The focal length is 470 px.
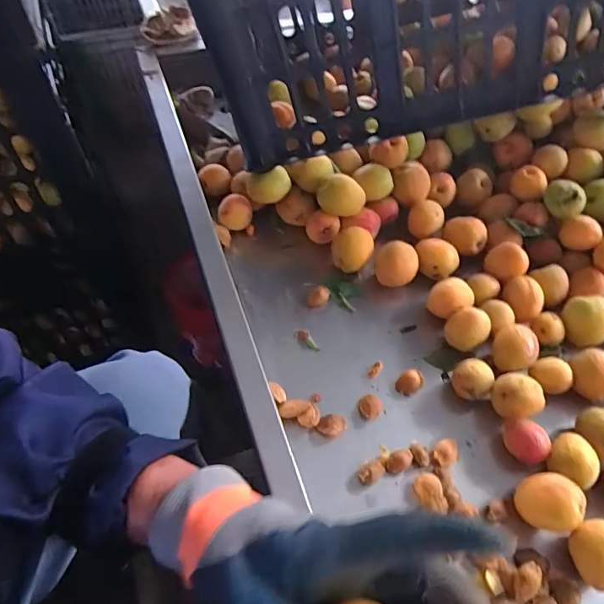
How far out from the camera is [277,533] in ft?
0.76

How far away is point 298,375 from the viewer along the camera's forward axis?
47.4cm

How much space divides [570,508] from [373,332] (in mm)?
241

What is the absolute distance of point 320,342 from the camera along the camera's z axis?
1.642 feet

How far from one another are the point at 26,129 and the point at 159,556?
19.21 inches

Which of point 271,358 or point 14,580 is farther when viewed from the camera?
point 271,358

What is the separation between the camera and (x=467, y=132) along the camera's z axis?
0.61 meters

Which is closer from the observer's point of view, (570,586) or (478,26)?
(570,586)

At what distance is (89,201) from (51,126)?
10.4 cm

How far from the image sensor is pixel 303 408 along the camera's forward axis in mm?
435

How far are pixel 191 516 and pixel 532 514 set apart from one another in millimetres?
285

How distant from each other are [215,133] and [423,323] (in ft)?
1.19

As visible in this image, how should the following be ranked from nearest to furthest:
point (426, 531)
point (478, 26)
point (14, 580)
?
1. point (426, 531)
2. point (14, 580)
3. point (478, 26)

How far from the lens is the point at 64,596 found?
2.262ft

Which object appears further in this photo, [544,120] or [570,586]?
[544,120]

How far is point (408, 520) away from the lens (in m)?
0.22

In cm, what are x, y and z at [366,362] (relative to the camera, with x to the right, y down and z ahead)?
(6.8, 6.3, 48.6)

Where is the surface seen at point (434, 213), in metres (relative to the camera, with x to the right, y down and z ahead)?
(0.159, -0.105, 0.567)

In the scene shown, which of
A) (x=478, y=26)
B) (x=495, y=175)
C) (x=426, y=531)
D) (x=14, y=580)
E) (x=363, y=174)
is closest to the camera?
(x=426, y=531)

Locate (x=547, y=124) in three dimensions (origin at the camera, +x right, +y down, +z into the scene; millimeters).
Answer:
(309, -221, 600)

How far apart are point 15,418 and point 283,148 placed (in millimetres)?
357

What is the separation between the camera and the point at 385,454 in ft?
1.39

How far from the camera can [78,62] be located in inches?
39.38
